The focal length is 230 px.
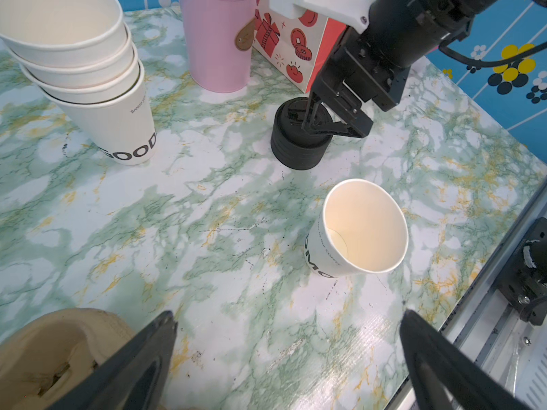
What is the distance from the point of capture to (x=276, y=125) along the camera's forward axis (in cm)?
32.0

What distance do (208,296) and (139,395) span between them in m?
0.191

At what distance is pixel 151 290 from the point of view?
0.864ft

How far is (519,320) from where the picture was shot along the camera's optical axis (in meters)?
0.316

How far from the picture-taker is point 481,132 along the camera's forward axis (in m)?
0.478

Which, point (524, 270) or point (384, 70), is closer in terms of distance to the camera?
point (384, 70)

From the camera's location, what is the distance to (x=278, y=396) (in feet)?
0.804

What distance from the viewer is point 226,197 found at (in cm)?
31.9

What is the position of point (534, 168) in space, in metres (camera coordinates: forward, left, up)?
(0.459, -0.565, 0.072)

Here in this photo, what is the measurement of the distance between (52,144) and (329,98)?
353mm

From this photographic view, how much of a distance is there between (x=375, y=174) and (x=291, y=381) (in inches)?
11.77

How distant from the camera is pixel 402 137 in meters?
0.426

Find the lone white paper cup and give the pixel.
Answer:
(360, 231)

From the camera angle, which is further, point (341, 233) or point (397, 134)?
point (397, 134)

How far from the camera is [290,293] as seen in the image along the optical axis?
28.5 cm

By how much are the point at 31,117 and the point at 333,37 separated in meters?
0.444

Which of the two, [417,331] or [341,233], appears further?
[341,233]

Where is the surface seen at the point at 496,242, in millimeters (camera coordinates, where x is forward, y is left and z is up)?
(366, -373, -58)
